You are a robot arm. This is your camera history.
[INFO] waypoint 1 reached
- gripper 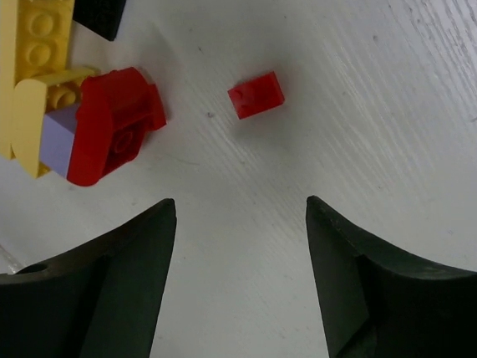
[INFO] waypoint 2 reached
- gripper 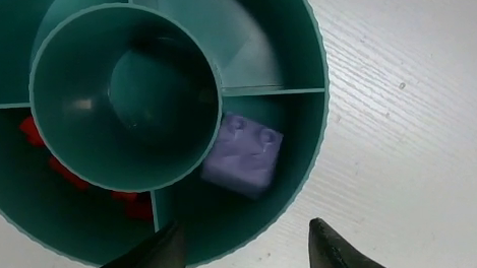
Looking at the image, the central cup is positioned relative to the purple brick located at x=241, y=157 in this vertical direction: up.
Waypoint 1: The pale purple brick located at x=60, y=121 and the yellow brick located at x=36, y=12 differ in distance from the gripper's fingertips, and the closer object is the pale purple brick.
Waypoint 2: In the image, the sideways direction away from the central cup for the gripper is right.
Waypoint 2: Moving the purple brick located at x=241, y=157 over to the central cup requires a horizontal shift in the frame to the left.
